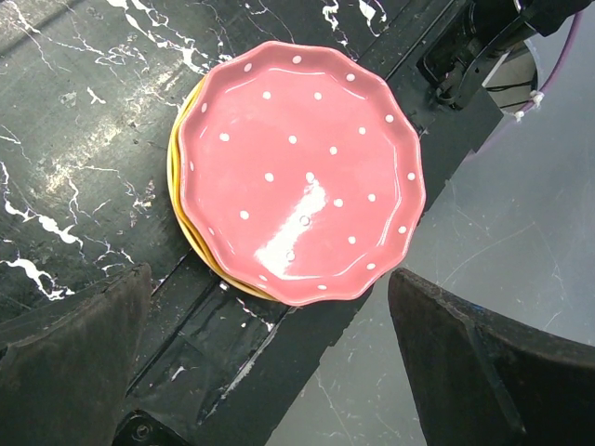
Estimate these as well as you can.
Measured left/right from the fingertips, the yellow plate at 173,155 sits 0.066 m to the left.
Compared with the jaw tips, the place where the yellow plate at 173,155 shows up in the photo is higher.
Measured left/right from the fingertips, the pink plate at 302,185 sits 0.024 m to the right.
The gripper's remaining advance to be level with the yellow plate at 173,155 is 0.130 m.
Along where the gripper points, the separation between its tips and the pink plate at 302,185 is 0.139 m.
